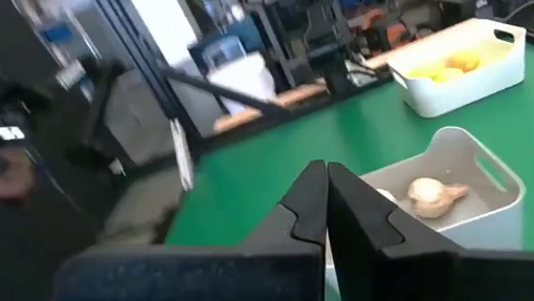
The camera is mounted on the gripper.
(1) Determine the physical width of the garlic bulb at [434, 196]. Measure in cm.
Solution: 3.8
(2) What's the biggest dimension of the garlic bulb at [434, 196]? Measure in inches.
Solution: 2.3
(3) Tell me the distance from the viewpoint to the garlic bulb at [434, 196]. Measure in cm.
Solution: 36.7
